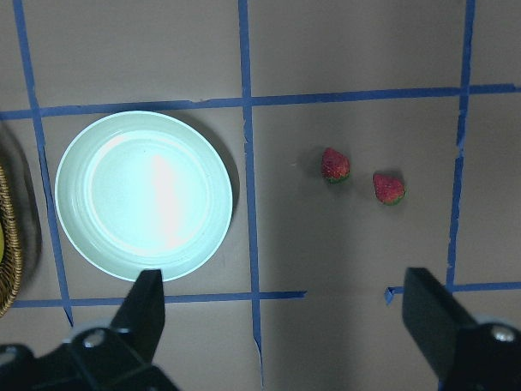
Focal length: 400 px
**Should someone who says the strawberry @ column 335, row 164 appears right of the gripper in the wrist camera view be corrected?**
no

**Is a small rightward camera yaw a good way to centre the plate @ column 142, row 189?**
no

